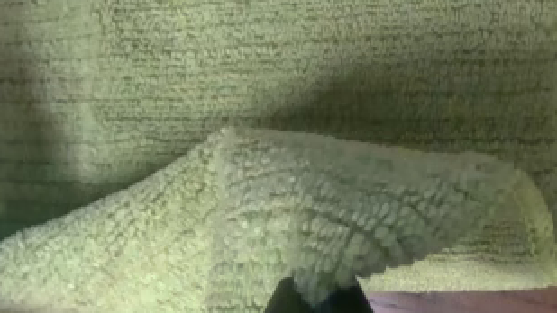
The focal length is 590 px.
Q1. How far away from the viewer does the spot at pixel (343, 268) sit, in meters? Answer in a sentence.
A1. Along the camera's viewing axis, the spot at pixel (343, 268) is 0.093 m out.

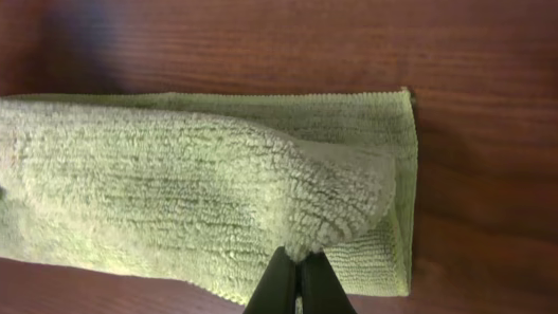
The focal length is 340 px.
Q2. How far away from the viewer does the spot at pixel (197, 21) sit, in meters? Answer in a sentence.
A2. Along the camera's viewing axis, the spot at pixel (197, 21) is 0.239 m out.

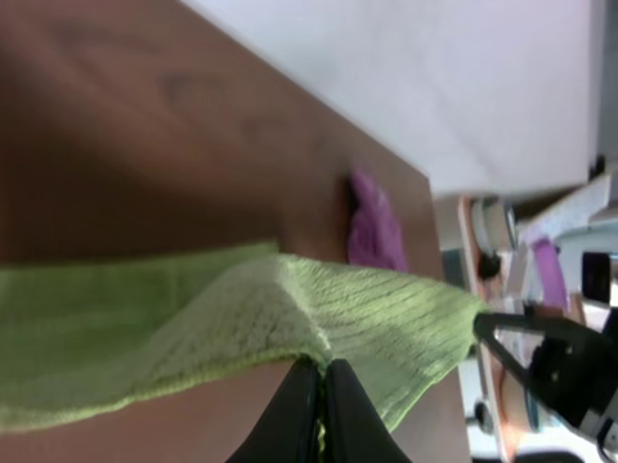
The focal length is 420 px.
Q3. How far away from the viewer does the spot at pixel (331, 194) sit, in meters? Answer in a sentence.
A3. Along the camera's viewing axis, the spot at pixel (331, 194) is 0.597 m out.

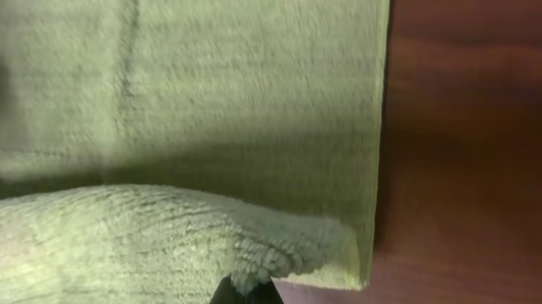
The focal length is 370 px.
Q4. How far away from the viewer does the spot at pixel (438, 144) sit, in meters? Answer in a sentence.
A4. Along the camera's viewing axis, the spot at pixel (438, 144) is 0.169 m out.

